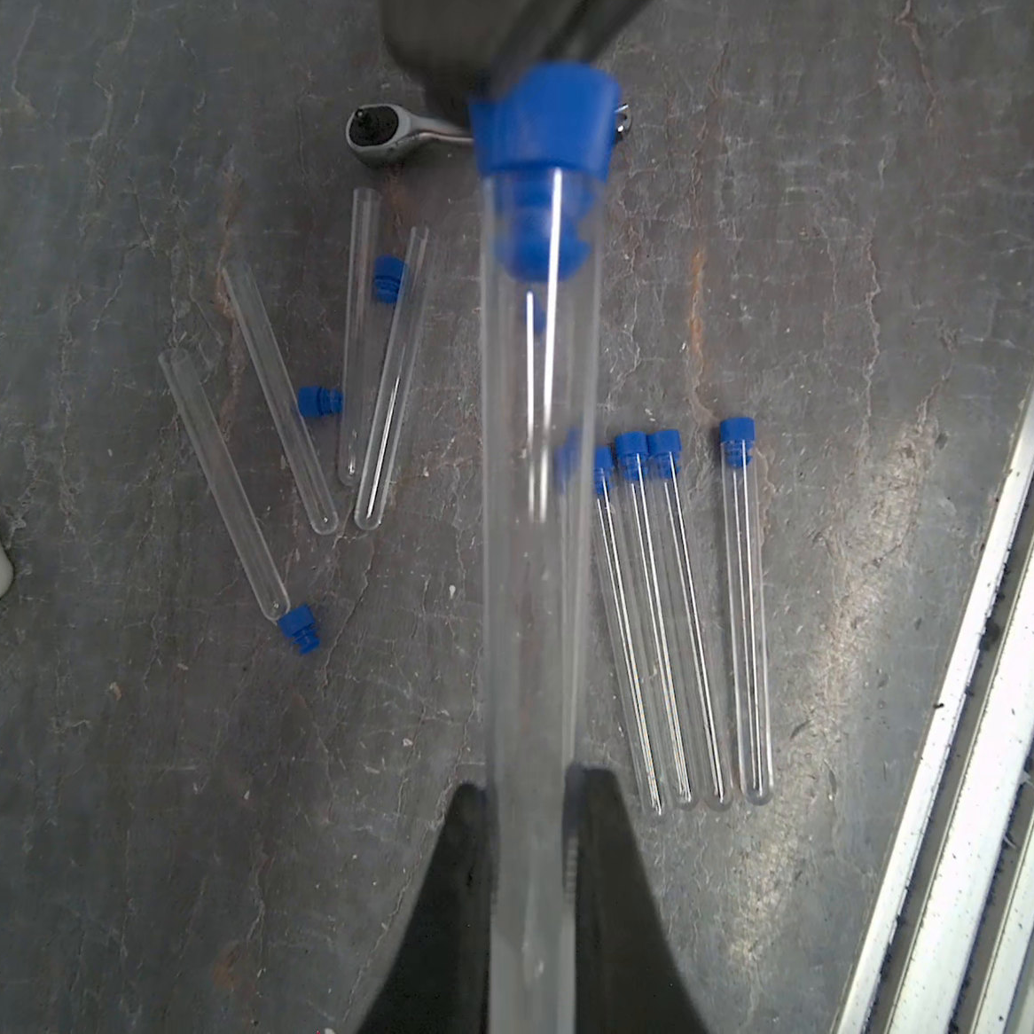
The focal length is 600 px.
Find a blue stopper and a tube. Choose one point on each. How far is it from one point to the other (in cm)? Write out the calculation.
Blue stopper: at (297, 622), depth ≈ 28.8 cm
Tube: at (238, 285), depth ≈ 33.4 cm
Gap across the image ≈ 17.5 cm
Depth gap = 33.4 - 28.8 = 4.6 cm
Total distance = √(gap across the image² + depth gap²) = √(17.5² + 4.6²) = 18.1 cm
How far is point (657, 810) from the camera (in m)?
0.268
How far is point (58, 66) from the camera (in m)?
0.375
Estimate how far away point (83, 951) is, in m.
0.295
